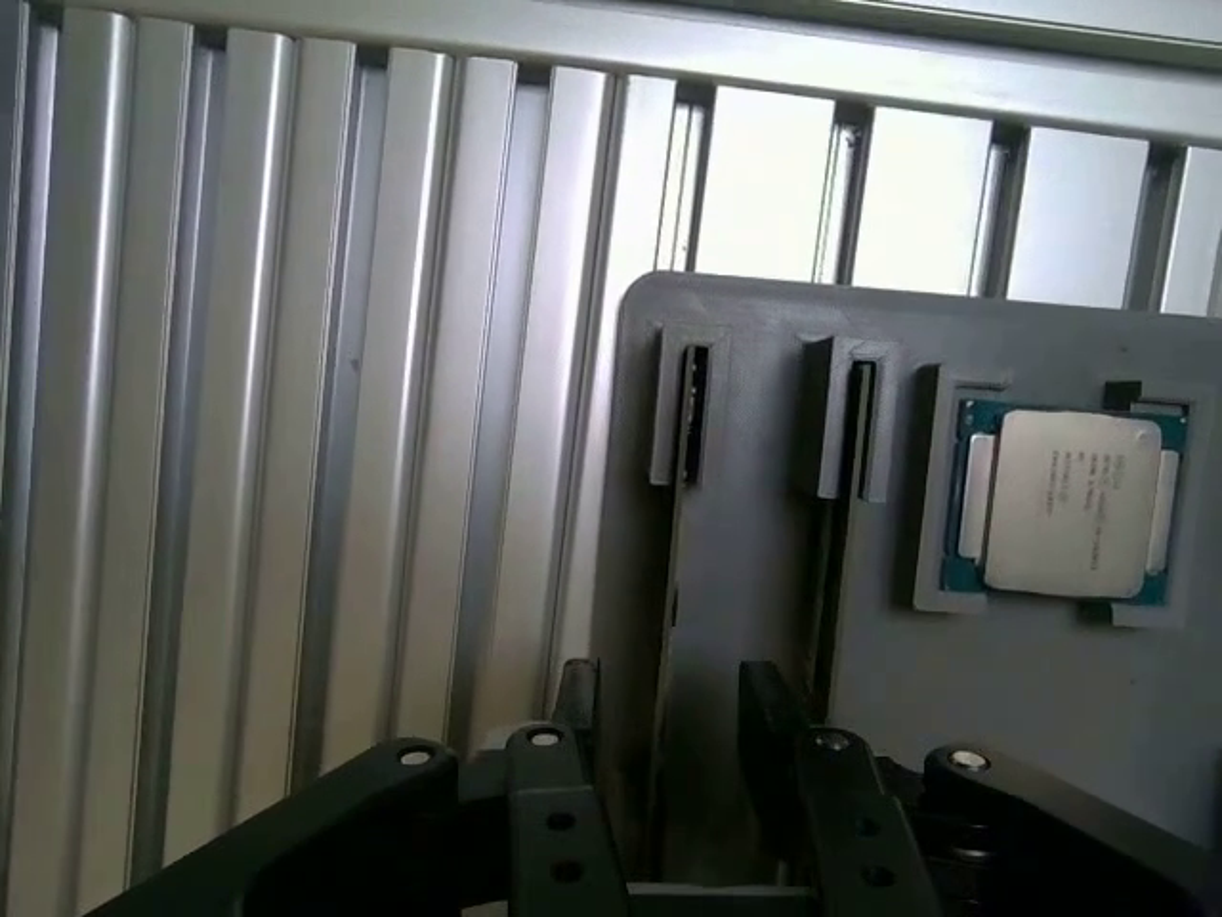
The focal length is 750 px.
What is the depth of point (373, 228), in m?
0.190
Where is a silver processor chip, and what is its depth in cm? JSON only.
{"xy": [1075, 482], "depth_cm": 17.0}
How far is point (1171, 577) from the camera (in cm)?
17.4
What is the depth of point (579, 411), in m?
0.191
